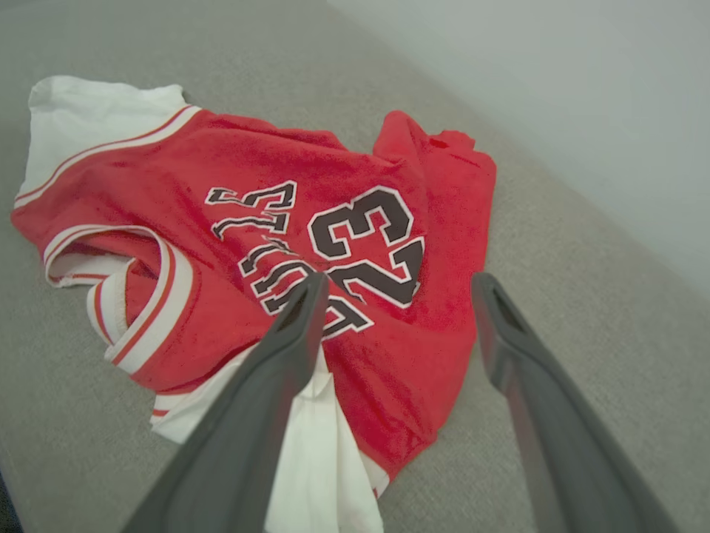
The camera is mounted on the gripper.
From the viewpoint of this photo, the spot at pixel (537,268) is 0.298m away.
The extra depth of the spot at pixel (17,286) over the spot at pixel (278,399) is 0.194m.
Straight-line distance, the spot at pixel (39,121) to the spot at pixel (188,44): 0.173m.
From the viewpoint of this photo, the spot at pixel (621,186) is 0.463m away.
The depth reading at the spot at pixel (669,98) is 0.374m.
